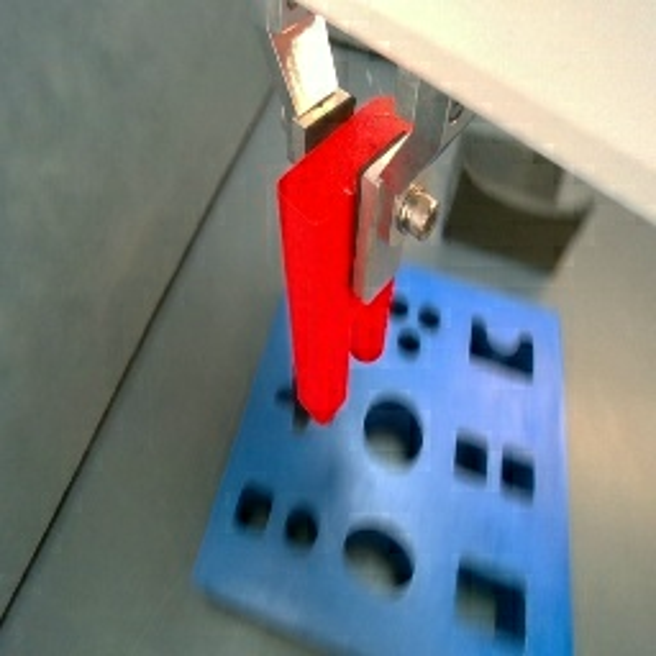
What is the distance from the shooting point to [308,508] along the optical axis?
0.267m

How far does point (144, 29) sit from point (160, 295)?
20.1 cm

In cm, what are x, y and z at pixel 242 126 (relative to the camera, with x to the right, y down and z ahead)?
(-9.6, -18.8, 49.0)

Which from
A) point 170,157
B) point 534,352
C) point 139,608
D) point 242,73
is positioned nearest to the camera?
point 139,608

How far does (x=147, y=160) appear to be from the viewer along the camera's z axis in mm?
386

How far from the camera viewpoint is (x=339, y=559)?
0.253m

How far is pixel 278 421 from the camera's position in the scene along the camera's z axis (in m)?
0.291

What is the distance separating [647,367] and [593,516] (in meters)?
0.136

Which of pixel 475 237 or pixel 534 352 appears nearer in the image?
pixel 534 352

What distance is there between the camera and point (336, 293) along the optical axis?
0.140m

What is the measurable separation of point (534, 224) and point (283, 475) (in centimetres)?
29.9

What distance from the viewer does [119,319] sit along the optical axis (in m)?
0.352

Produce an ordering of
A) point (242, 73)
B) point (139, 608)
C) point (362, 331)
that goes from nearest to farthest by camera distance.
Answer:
point (362, 331) < point (139, 608) < point (242, 73)

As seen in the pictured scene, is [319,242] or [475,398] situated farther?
[475,398]

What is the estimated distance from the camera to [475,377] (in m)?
0.309

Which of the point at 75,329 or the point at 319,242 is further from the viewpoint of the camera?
the point at 75,329

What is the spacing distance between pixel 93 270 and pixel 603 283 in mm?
493

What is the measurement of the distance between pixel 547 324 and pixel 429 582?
0.190 meters

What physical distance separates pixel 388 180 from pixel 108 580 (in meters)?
0.299

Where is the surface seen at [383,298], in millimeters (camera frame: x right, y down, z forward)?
(28, -11, 178)

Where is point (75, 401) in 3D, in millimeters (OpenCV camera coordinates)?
(-196, 42, 319)

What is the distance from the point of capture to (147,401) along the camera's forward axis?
34.8cm

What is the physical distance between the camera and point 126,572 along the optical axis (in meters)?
0.292
